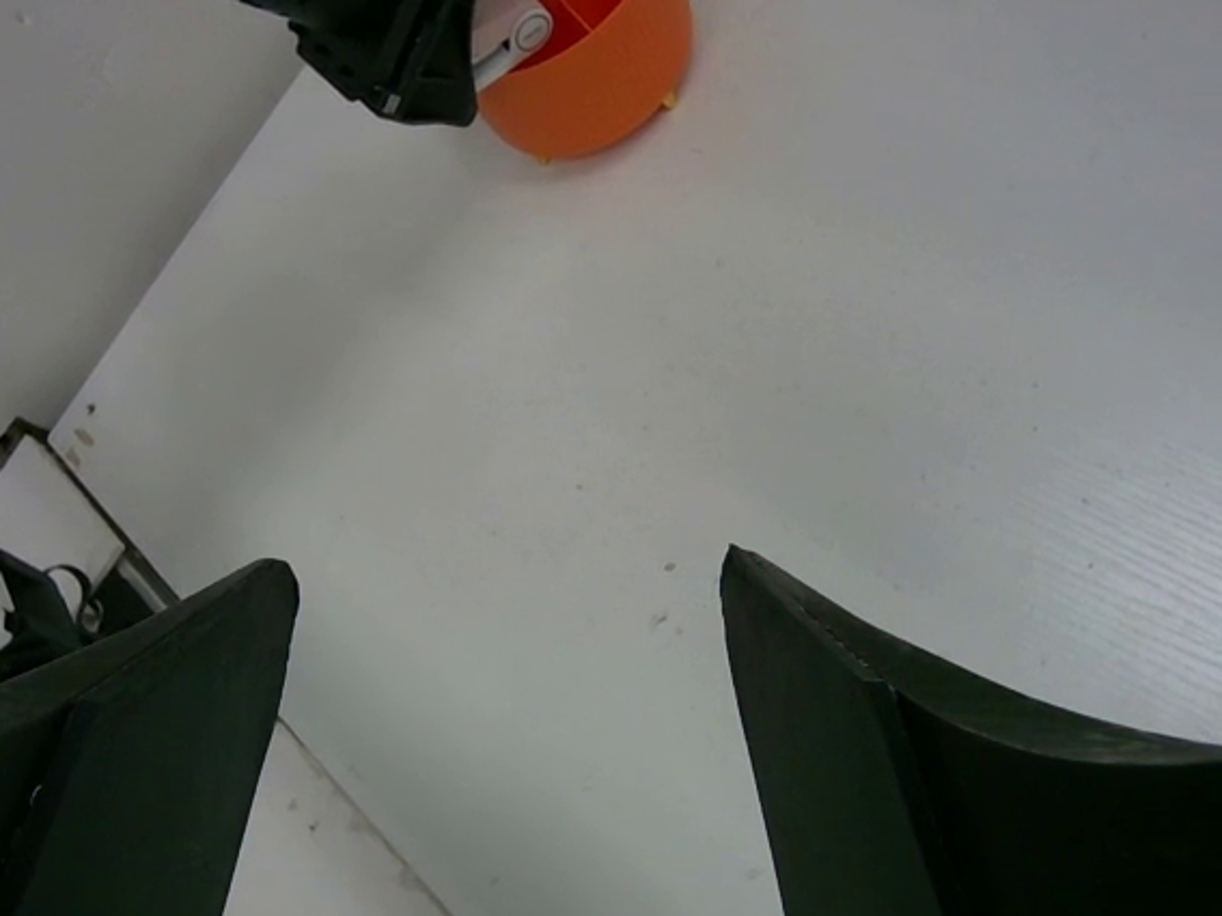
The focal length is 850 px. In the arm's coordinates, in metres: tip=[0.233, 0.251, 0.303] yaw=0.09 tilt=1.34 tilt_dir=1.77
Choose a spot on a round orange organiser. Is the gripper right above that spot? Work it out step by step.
Round orange organiser: at (611, 63)
Going straight down, the gripper lands at: (806, 744)
Offset right in the picture ≈ -0.038 m
Offset up in the picture ≈ 0.350 m
Picture right, in the arm's axes = (cos(yaw), sin(yaw)) = (cos(0.09), sin(0.09)) = (0.996, 0.090)
Picture up, in the arm's axes = (-sin(yaw), cos(yaw)) = (-0.090, 0.996)
Move = offset right × picture right + offset up × picture up = -0.038 × (0.996, 0.090) + 0.350 × (-0.090, 0.996) = (-0.069, 0.345) m
New position = tip + move = (0.233, 0.251) + (-0.069, 0.345) = (0.164, 0.596) m
Distance to move = √((-0.069)² + 0.345²) = 0.352 m
Lined up (within 0.02 m)? 0.352 ≥ 0.02, so no
